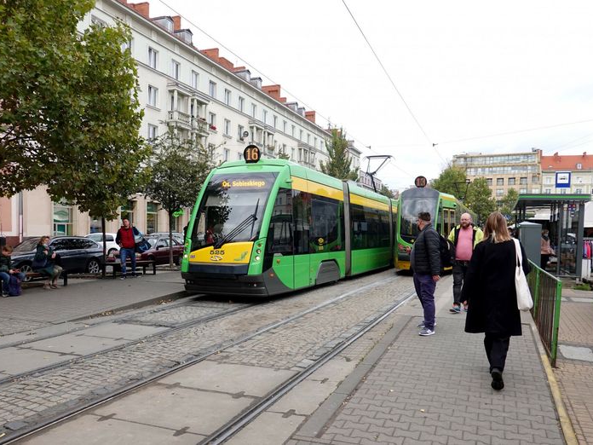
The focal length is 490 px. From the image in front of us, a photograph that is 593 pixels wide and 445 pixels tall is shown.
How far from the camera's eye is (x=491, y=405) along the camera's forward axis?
4365 millimetres

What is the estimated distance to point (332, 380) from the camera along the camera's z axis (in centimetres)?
518

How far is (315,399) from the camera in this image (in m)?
4.62

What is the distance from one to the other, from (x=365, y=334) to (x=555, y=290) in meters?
2.73

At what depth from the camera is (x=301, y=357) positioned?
6102 mm

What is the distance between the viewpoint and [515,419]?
4027mm

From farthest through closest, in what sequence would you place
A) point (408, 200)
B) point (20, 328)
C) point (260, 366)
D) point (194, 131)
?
1. point (194, 131)
2. point (408, 200)
3. point (20, 328)
4. point (260, 366)

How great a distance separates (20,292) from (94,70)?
5645 millimetres

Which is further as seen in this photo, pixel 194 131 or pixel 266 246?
pixel 194 131

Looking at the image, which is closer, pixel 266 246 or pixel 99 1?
pixel 266 246

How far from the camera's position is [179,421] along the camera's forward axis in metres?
4.15

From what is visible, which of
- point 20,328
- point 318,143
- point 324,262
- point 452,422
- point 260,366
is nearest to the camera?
point 452,422

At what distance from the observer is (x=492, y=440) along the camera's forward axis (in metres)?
3.64

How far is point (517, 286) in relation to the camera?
16.1 feet

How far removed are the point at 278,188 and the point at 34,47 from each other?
592cm

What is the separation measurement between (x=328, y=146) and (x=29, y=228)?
78.9 ft

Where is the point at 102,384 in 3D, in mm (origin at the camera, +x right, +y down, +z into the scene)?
(-1998, 1675, 5074)

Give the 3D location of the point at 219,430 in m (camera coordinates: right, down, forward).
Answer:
(-0.62, 1.68, 3.97)

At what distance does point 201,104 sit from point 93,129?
100 feet

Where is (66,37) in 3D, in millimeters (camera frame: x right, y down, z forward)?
(-5434, -4391, 11672)

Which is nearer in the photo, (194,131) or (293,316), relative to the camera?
(293,316)

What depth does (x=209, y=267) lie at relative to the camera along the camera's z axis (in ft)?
34.1

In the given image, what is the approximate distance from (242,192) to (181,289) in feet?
10.0
